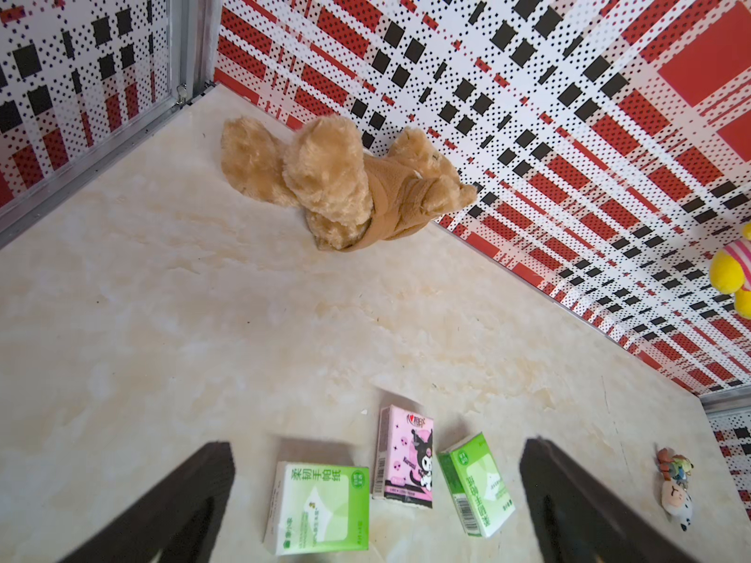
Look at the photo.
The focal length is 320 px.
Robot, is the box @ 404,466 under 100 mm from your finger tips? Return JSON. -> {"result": false}
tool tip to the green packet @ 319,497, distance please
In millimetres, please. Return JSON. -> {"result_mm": 187}
